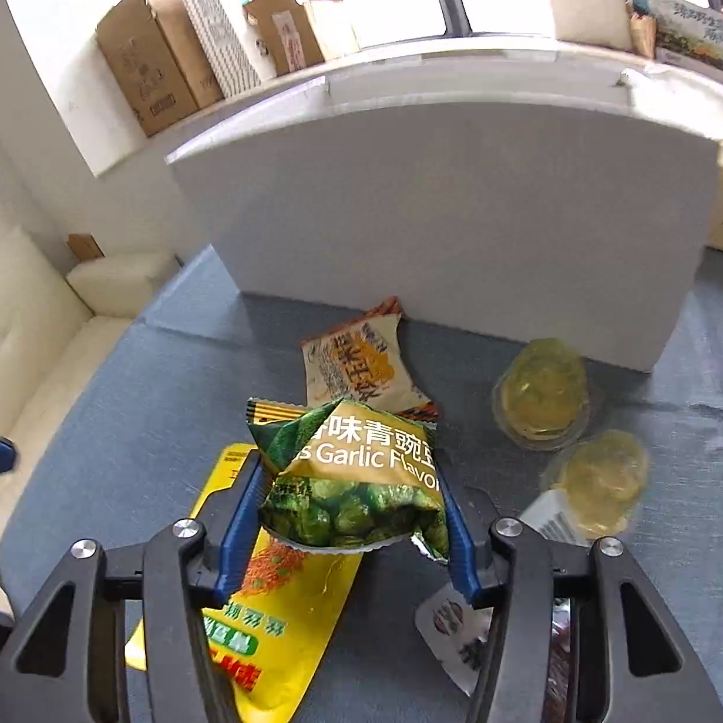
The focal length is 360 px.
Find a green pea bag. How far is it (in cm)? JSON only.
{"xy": [355, 483], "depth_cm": 8.5}
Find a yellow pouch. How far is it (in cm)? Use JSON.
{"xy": [270, 636], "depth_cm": 9.8}
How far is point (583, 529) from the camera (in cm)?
9.8
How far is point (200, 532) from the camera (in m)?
0.073
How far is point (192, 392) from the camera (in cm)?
21.7
